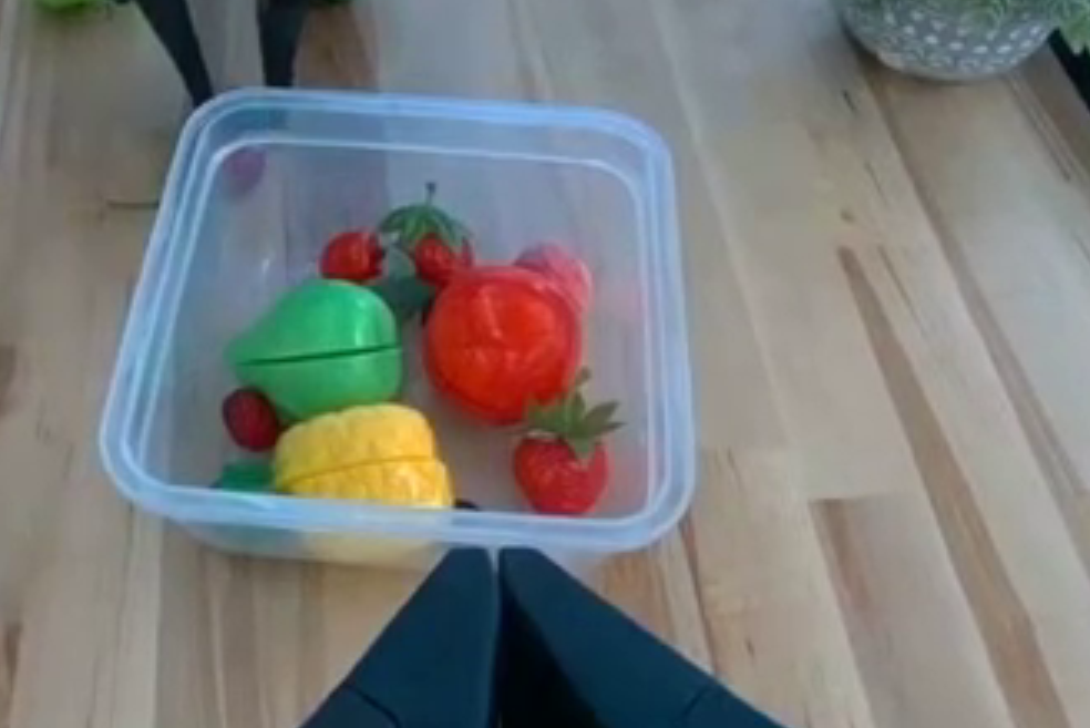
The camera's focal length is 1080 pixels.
**Tell me how wide the red tomato near (503,324) is. Use mm. Return JSON.**
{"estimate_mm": 52}

**How far is the red tomato near (503,324) away from the strawberry near (563,460), in mm? Return JSON.**
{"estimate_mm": 49}

**Depth estimate for the red tomato near (503,324), please. Use mm. Return JSON.**
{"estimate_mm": 361}

